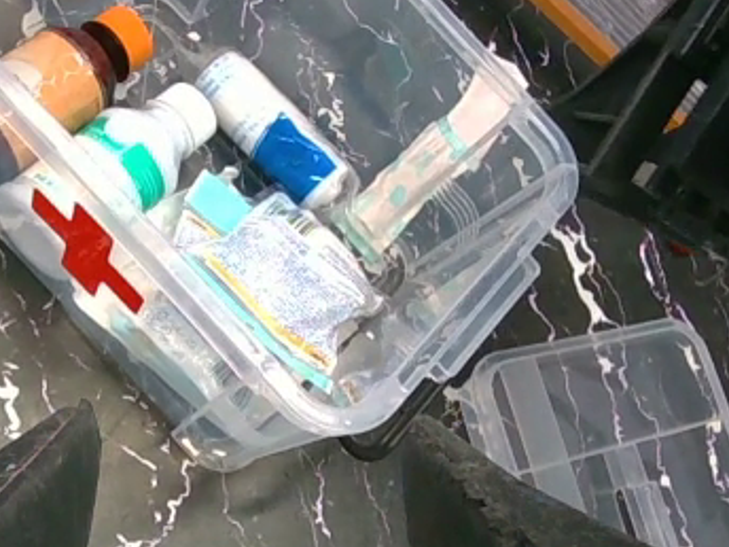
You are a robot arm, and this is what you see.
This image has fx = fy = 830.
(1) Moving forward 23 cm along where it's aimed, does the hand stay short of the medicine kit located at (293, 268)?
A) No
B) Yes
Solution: A
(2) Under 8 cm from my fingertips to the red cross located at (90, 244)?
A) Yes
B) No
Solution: B
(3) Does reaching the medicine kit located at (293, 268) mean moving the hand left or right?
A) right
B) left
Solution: A
